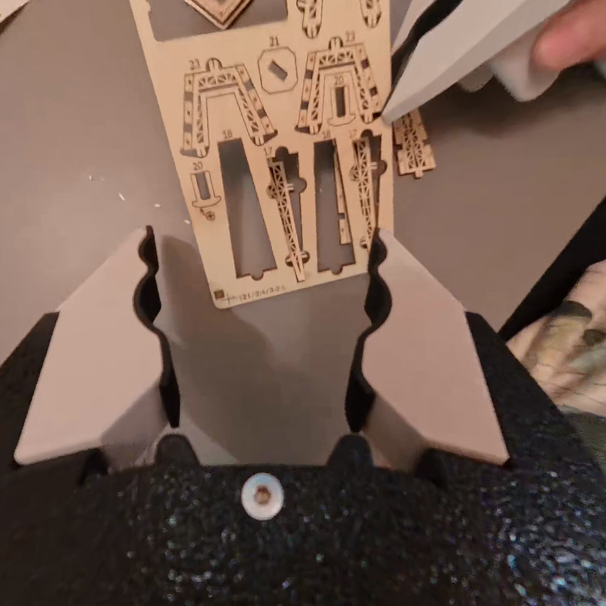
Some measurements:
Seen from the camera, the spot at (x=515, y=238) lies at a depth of 19 centimeters.
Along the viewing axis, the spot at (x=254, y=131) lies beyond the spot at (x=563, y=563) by 7 centimeters.
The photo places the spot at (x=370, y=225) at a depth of 16 centimeters.
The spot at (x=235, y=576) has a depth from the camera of 5 centimeters.
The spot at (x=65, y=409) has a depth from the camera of 6 centimeters.
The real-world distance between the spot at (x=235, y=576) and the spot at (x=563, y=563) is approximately 4 centimeters.
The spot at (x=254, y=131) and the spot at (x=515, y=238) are 15 centimeters apart.
